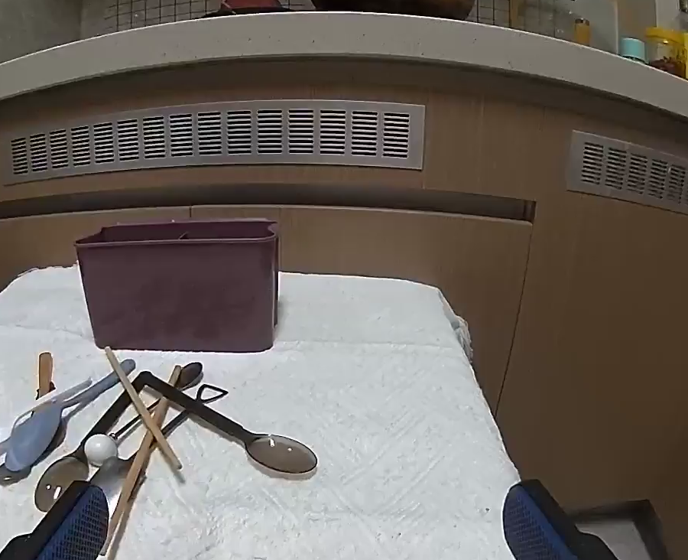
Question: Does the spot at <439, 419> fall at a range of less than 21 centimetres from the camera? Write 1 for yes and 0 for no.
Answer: 0

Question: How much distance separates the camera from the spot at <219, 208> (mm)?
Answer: That's 588 millimetres.

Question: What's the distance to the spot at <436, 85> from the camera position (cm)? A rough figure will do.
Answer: The camera is 53 centimetres from the spot at <436, 85>.

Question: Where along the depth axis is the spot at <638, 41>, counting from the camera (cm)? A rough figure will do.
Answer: It's 69 centimetres away.

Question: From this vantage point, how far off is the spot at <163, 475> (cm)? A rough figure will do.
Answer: Roughly 26 centimetres.

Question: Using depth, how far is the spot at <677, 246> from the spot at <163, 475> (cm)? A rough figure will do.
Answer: Around 71 centimetres.

